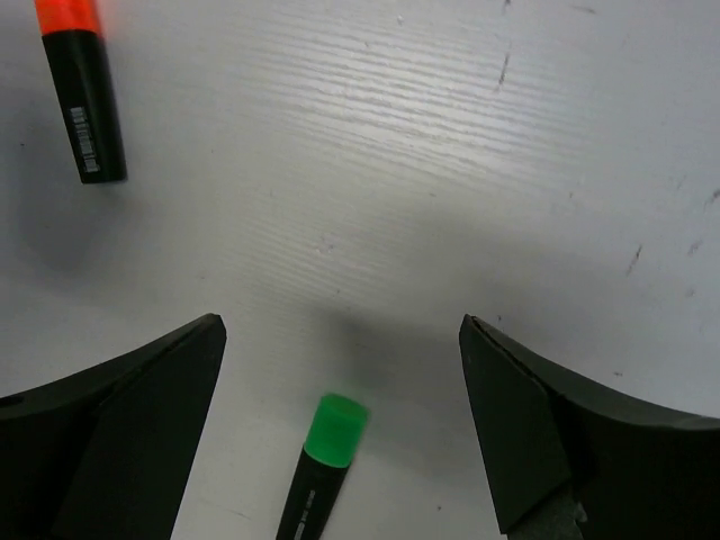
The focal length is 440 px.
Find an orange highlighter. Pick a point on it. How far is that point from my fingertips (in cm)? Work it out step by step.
Where the fingertips would meet: pixel (341, 325), depth ≈ 14.9 cm
Orange highlighter: pixel (73, 42), depth ≈ 21.4 cm
Forward = object depth - fingertip depth = 21.4 - 14.9 = 6.5 cm
Right of the fingertips ≈ -13.5 cm
Down from the fingertips ≈ -13.2 cm
Distance = sqrt(forward^2 + right^2 + down^2) = sqrt(6.5^2 + (-13.5)^2 + (-13.2)^2) = 20.0 cm
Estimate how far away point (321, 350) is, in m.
0.239
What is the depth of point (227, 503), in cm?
27.2
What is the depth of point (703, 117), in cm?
18.4
